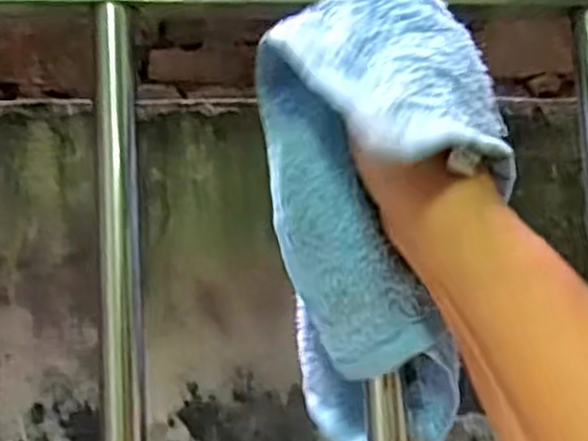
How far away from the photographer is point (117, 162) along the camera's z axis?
31.3 centimetres

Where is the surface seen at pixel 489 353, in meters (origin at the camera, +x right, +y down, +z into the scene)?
(0.064, 0.044, 0.250)

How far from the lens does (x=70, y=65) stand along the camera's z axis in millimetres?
1885

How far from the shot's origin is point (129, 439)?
0.300 meters

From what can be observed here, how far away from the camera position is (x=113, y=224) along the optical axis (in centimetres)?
30.9

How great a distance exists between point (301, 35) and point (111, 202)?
4.01 inches

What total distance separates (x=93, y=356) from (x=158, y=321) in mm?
85

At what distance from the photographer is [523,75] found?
6.375 ft

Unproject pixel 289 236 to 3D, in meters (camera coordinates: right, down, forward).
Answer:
(-0.002, 0.007, 0.311)

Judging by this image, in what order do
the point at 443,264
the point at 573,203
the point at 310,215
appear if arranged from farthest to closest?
the point at 573,203, the point at 310,215, the point at 443,264

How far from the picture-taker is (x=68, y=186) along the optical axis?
0.891 metres

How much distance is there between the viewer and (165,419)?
87.0cm

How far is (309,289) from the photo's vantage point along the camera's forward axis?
310mm

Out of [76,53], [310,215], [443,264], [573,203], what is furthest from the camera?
[76,53]

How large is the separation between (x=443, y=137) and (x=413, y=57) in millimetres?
48

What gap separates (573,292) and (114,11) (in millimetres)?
211

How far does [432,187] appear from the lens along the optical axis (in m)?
0.265

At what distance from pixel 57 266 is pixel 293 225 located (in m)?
0.628

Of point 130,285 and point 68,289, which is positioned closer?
point 130,285

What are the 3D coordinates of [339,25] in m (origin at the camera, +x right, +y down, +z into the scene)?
(0.018, -0.076, 0.299)

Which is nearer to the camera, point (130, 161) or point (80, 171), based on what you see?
point (130, 161)

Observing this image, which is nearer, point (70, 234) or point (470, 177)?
point (470, 177)

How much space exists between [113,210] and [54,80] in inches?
64.78
